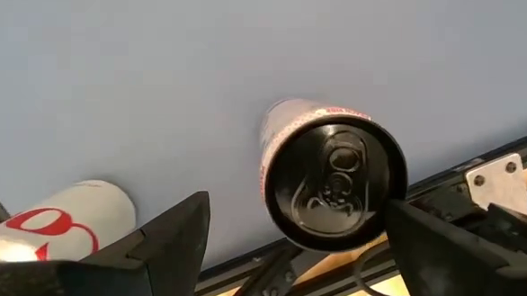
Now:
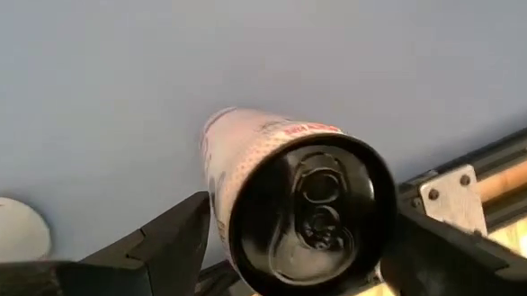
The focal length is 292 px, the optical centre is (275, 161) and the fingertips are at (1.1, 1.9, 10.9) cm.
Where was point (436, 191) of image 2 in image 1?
[482, 177]
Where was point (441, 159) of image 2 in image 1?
[486, 148]
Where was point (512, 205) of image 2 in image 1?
out of view
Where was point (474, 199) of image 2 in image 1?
[519, 185]
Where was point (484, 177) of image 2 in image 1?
out of view
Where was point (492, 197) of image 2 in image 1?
out of view
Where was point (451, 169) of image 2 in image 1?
[497, 157]
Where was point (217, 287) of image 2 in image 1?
[279, 261]
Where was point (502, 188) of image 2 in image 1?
out of view
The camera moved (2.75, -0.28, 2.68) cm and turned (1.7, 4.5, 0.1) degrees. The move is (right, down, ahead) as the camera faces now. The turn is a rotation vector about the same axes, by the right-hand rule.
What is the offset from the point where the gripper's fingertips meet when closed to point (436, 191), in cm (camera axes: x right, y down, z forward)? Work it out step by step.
In image 1: (482, 177)
Lens distortion: small
Without the rotation = (482, 177) rotated by (-1.7, -4.5, -0.1) degrees = (450, 184)
Disparity in x = 450 - 436 = 14 px
Pixels from centre = 450 - 275 = 175 px
Depth = (focal length · move right - pixels from centre · move ahead) / disparity = (292 · 2.75 - 175 · 2.68) / 14 = (803 - 469) / 14 = 334 / 14 = 23.9 cm
Right of the camera = (x - centre x) · depth / focal length = (436 - 275) · 23.9 / 292 = 13.2 cm
Down from the camera = (y - centre y) · depth / focal length = (191 - 161) · 23.9 / 292 = 2.5 cm
Offset = (right, down, depth) - fingertips = (13.2, 2.5, 23.9) - (1.1, 1.9, 10.9) = (12.1, 0.6, 13.0) cm
Would closing now pinch that exact spot? no
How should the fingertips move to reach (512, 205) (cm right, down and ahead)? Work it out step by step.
In image 1: out of view, so can't triangulate
Estimated depth ≈ 24.5 cm
Right of the camera ≈ 20.1 cm
Down from the camera ≈ 3.7 cm
Offset = (right, down, depth) - fingertips = (20.1, 3.7, 24.5) - (1.1, 1.9, 10.9) = (19.0, 1.8, 13.6) cm
Would closing now pinch that exact spot? no
